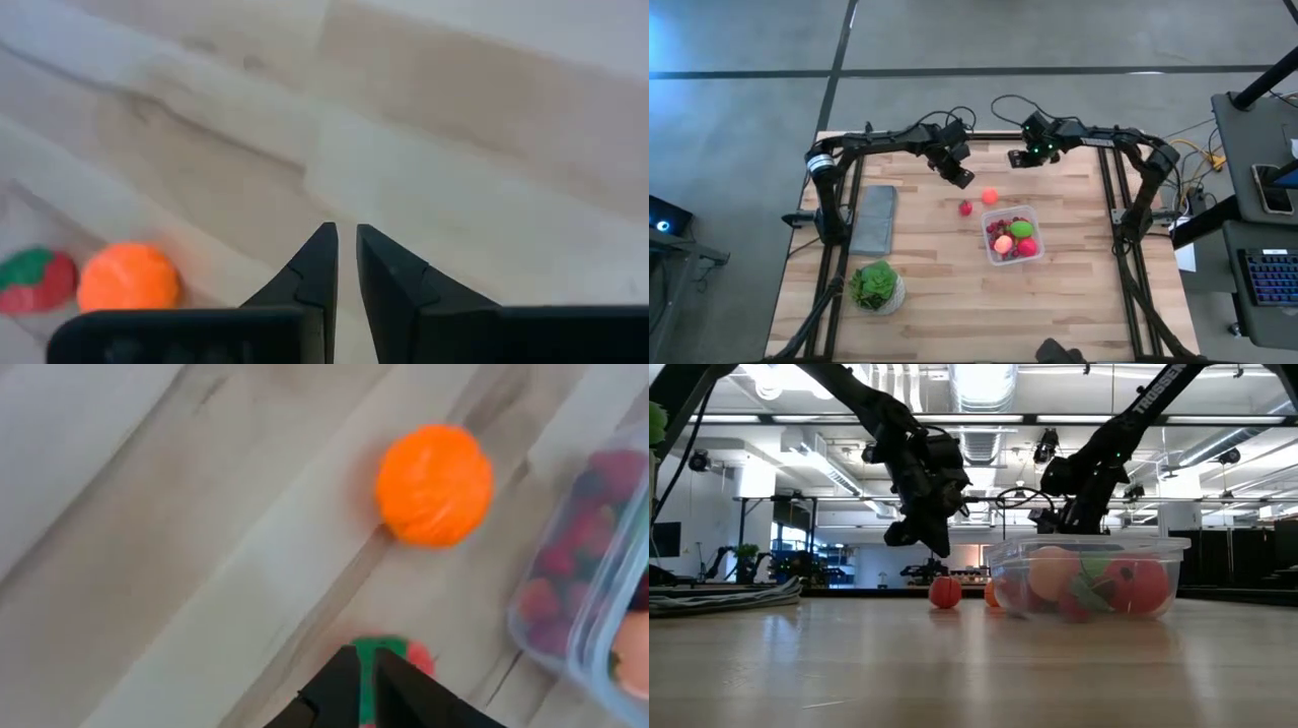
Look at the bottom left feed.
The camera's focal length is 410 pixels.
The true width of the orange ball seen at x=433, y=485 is 0.050 m.
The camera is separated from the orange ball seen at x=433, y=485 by 0.159 m.
